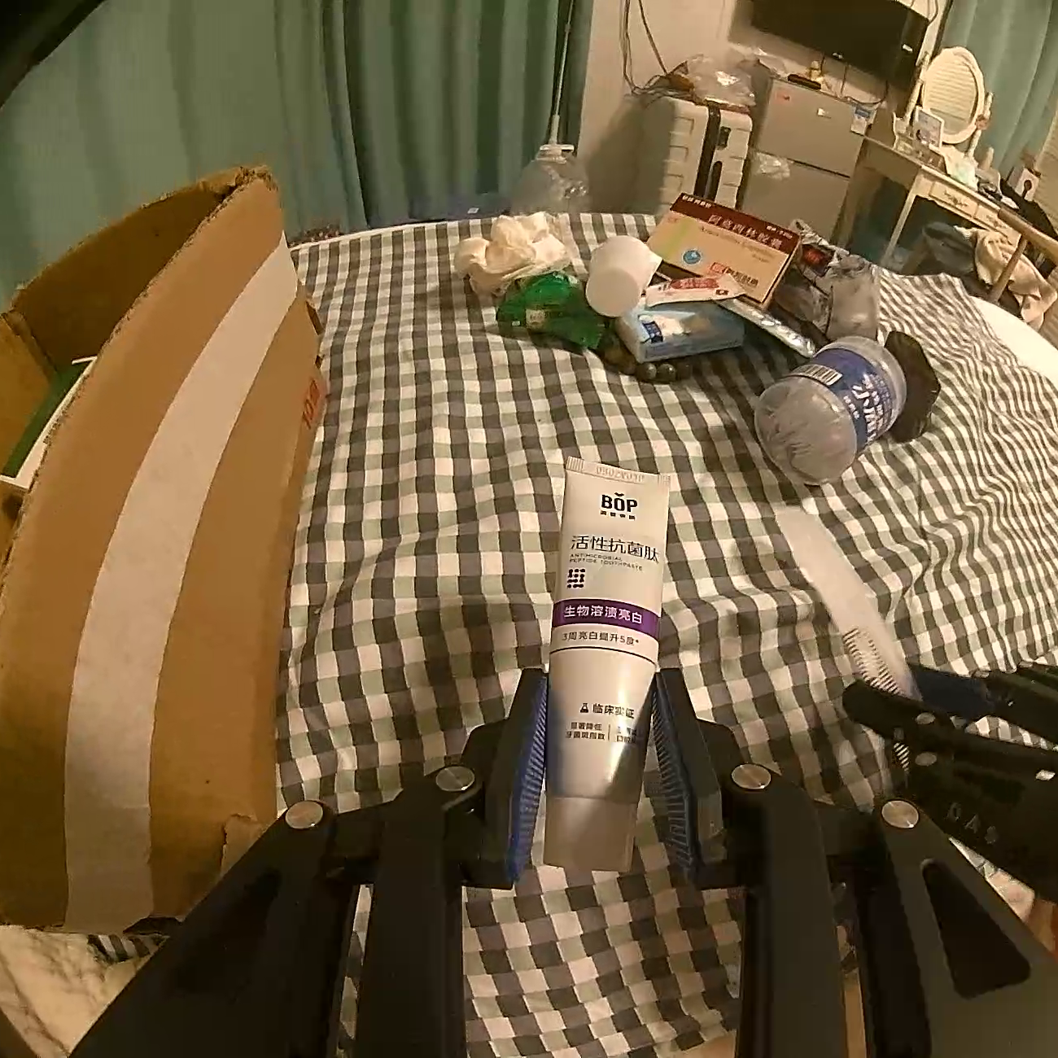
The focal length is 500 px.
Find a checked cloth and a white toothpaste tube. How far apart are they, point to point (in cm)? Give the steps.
Checked cloth: at (456, 456), depth ~ 24.0 cm
White toothpaste tube: at (610, 587), depth ~ 12.8 cm
Gap across the image ~ 9.4 cm
Depth gap = 24.0 - 12.8 = 11.2 cm
Distance = sqrt(gap across the image**2 + depth gap**2) = sqrt(9.4**2 + 11.2**2) = 14.6 cm
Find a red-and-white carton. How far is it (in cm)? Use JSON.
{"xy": [724, 245], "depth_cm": 30.8}
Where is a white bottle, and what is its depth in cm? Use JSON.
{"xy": [618, 273], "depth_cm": 24.9}
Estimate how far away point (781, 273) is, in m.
0.302
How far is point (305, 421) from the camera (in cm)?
21.5
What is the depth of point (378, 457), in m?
0.235
